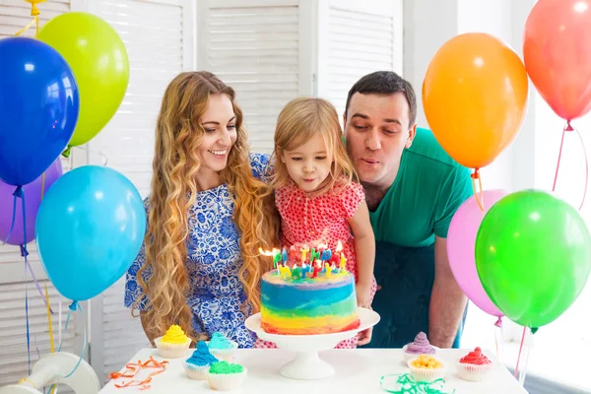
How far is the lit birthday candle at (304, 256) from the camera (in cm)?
175.5
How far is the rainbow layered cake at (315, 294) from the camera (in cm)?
168.7
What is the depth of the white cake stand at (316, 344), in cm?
168.8
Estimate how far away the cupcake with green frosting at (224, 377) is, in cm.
162.1
